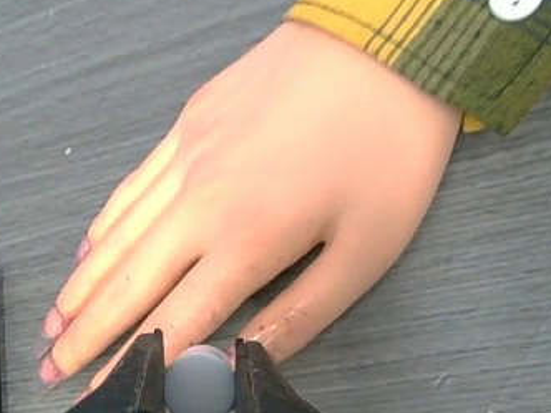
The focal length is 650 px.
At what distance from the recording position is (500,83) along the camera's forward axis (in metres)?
0.17

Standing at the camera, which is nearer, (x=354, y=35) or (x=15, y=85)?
(x=354, y=35)

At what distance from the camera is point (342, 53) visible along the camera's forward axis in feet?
0.62

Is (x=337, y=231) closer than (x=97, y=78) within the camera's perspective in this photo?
Yes

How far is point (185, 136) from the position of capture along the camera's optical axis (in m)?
0.21

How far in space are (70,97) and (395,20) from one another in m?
0.14

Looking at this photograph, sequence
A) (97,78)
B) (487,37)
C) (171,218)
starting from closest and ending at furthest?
1. (487,37)
2. (171,218)
3. (97,78)

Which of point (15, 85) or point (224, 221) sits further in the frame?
point (15, 85)

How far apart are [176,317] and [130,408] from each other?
0.325 ft

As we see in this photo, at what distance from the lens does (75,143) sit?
255mm

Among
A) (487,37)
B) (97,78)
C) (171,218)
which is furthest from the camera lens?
(97,78)

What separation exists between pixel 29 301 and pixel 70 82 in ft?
0.30

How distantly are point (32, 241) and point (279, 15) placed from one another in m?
0.13

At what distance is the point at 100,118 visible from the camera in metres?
0.25

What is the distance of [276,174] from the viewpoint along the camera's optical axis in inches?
7.37

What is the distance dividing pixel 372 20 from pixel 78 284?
126 millimetres

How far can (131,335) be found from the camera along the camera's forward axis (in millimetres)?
205

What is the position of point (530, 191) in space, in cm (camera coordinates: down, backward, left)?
(-0.4, -19.9, -7.4)

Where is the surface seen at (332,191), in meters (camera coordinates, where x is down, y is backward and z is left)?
(-0.004, -0.185, -0.015)

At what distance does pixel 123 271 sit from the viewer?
8.12 inches

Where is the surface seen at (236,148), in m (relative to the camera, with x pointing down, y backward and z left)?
(-0.017, -0.194, 0.012)

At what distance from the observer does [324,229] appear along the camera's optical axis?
0.19m
